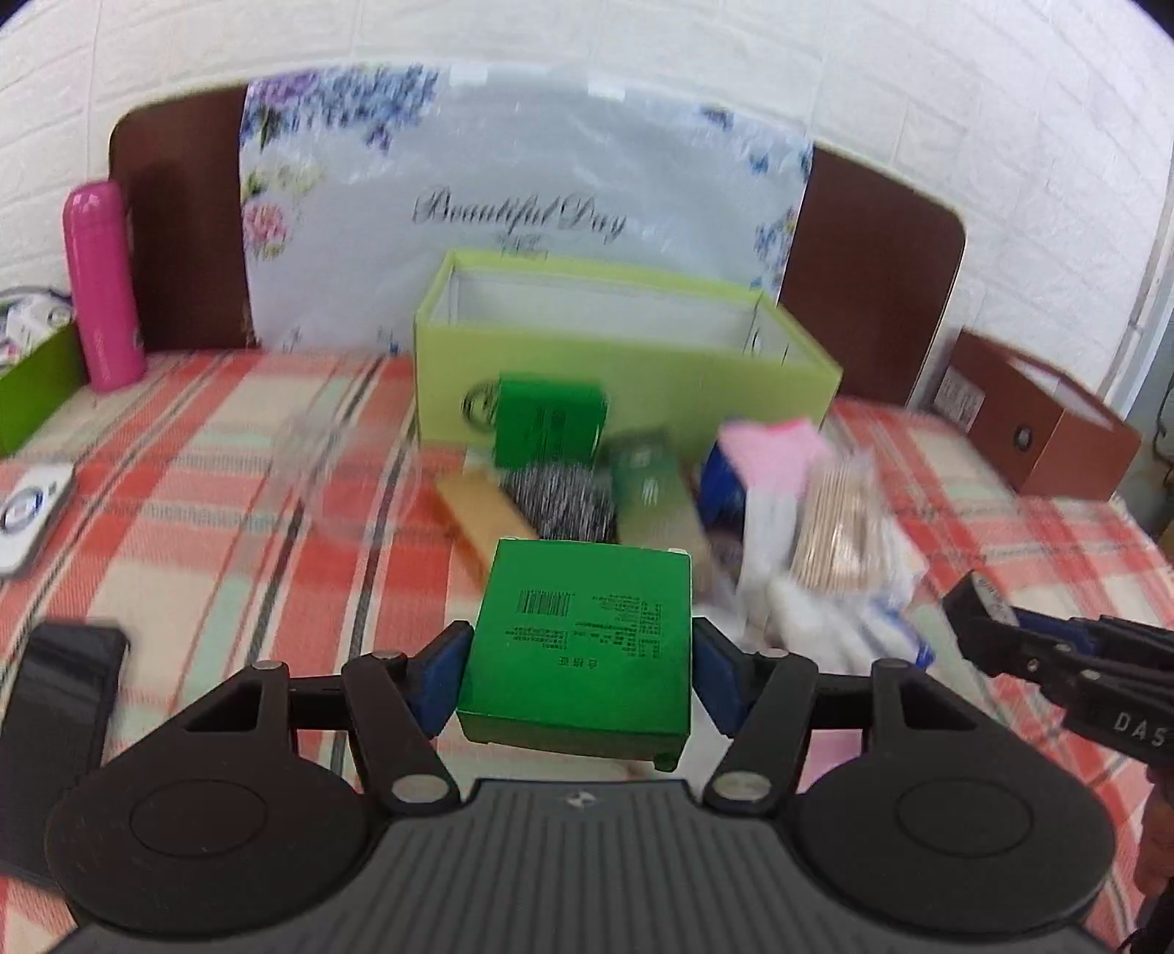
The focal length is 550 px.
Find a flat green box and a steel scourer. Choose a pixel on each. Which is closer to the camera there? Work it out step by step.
Flat green box: at (579, 630), depth ≈ 13.7 cm
Steel scourer: at (560, 500), depth ≈ 27.9 cm
Depths: 13.7 < 27.9
Answer: flat green box
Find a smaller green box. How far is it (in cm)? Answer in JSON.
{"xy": [551, 425], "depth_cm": 32.1}
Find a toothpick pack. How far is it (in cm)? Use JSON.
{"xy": [837, 529], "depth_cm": 27.2}
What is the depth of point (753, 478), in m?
0.28
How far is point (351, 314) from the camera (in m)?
0.43
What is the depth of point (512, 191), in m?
0.38
